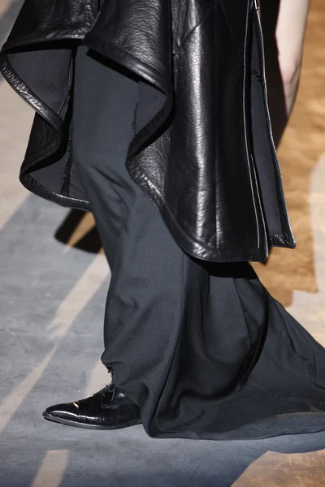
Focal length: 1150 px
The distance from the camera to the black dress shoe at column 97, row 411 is 231 cm.
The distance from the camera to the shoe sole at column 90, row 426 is 229 cm.
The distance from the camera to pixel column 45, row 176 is 230 cm.
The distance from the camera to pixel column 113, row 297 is 221 cm.
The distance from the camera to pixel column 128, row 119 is 209 cm.
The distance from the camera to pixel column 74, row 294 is 284 cm.
